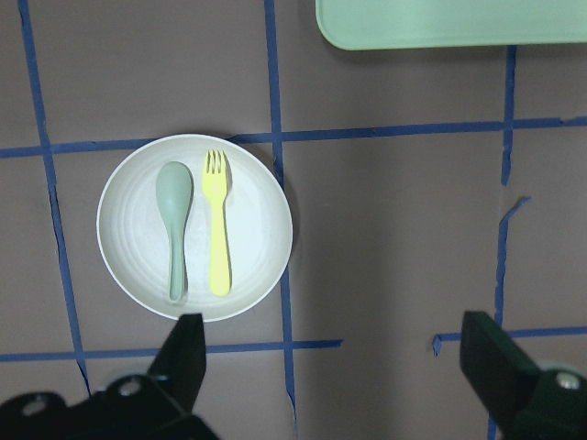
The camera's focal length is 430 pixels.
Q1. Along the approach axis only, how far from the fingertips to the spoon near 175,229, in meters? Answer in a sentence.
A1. The approach-axis offset between the TCP and the spoon near 175,229 is 0.291 meters.

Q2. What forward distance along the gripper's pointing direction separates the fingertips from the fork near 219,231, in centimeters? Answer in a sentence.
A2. Along where the gripper points, the separation between its tips and the fork near 219,231 is 29.0 centimeters.

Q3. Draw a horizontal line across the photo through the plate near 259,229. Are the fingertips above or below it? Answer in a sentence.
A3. The fingertips appear below the plate near 259,229 in the photo.

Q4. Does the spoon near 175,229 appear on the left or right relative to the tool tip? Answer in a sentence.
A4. The side of the gripper that the spoon near 175,229 is on is the left.

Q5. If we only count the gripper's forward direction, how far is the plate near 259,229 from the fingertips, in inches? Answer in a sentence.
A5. The plate near 259,229 lies ahead of the gripper tips, along the gripper axis, by 11.8 inches.

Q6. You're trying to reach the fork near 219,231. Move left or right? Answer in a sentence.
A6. Relative to the gripper, the fork near 219,231 is on the left.

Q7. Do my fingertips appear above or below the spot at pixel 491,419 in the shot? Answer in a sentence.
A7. The fingertips appear above the spot at pixel 491,419 in the shot.

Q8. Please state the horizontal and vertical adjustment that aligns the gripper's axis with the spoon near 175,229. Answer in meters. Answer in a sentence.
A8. The in-plane displacement from the gripper axis to the spoon near 175,229 amounts to 0.151 meters to the left and 0.034 meters down.

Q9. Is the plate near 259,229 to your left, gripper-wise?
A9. yes

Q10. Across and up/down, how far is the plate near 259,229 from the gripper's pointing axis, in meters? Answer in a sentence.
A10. The alignment correction needed for the plate near 259,229 in the gripper's frame is 0.063 meters to the left and 0.036 meters down.

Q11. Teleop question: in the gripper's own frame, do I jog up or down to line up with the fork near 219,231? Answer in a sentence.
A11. To aim directly at the fork near 219,231, the end effector must shift, in its own frame, down.

